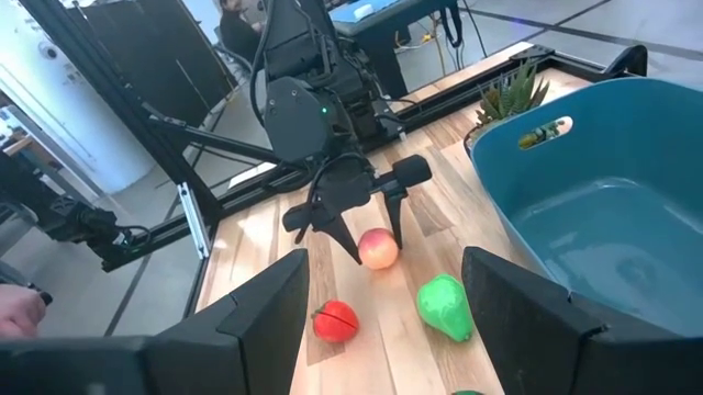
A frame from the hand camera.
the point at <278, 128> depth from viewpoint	33.6 centimetres
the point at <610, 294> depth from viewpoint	31.1 centimetres
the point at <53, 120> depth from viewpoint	345.5 centimetres
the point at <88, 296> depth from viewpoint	243.0 centimetres
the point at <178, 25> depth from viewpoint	406.9 centimetres
